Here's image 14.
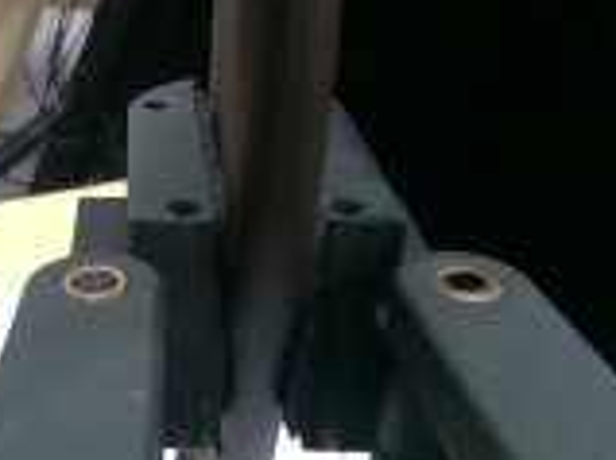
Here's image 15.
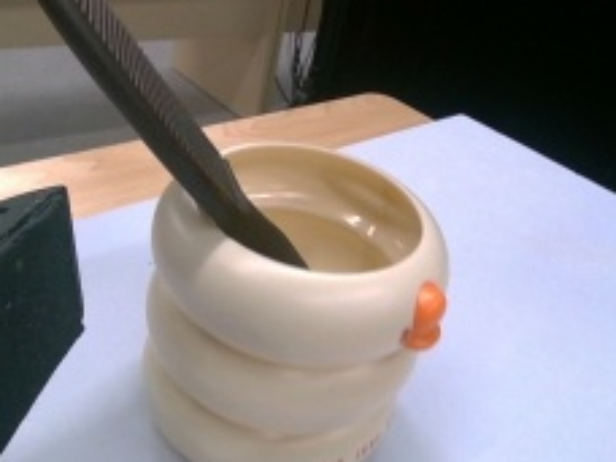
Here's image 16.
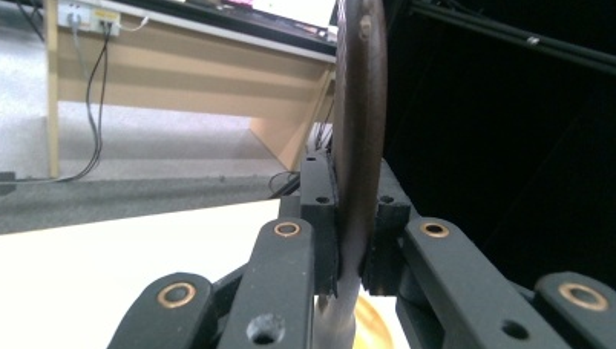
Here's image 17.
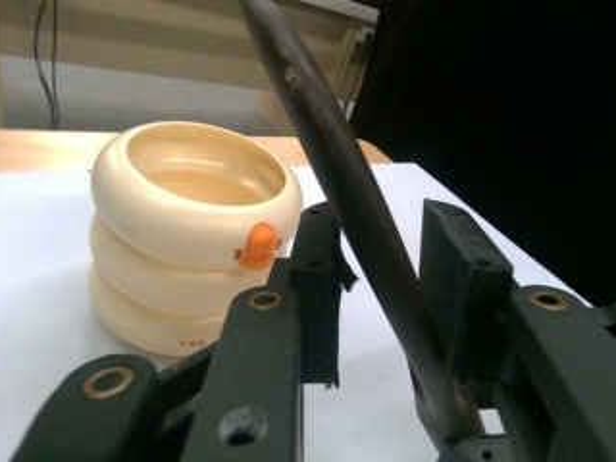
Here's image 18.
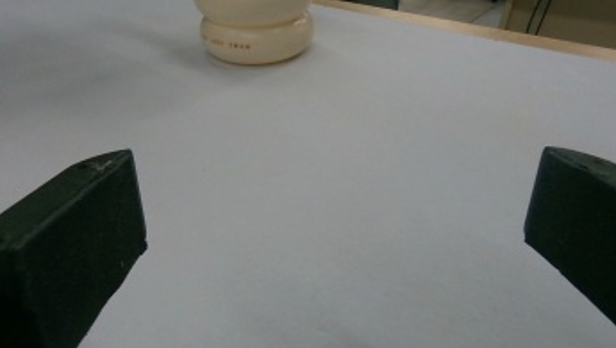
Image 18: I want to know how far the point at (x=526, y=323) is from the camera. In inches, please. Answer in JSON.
{"answer_in": 5.7}
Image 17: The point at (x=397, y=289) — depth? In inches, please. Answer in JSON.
{"answer_in": 3.3}
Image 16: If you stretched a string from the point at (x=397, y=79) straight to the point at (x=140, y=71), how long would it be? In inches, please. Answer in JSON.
{"answer_in": 40.2}
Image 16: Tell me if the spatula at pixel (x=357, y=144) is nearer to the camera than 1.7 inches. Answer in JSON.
{"answer": false}
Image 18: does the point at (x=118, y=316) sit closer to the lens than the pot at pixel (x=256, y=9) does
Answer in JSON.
{"answer": true}
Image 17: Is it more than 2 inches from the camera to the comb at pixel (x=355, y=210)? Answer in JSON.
{"answer": true}
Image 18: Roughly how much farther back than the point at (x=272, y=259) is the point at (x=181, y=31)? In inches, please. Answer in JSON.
{"answer_in": 9.4}
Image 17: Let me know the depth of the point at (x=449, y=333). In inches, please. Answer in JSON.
{"answer_in": 3.5}
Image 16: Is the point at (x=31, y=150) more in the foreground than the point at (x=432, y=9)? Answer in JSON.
{"answer": false}
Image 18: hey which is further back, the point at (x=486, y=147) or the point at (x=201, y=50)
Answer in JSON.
{"answer": "point at (x=201, y=50)"}
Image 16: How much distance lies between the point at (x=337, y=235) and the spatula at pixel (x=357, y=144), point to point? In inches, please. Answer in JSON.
{"answer_in": 1.0}
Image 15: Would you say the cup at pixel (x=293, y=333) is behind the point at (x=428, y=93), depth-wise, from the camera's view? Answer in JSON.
{"answer": false}
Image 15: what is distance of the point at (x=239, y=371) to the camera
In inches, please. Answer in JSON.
{"answer_in": 7.4}
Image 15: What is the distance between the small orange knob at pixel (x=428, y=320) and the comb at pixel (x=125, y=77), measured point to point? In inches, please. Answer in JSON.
{"answer_in": 4.4}
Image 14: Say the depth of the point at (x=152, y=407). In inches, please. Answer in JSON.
{"answer_in": 2.4}
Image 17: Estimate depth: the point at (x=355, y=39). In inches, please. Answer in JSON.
{"answer_in": 67.7}
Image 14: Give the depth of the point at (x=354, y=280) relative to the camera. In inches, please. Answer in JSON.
{"answer_in": 3.4}
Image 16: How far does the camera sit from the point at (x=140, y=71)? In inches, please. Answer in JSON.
{"answer_in": 50.4}
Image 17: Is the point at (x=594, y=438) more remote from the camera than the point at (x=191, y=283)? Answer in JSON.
{"answer": false}
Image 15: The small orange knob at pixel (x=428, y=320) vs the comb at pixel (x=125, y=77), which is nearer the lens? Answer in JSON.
{"answer": "comb"}
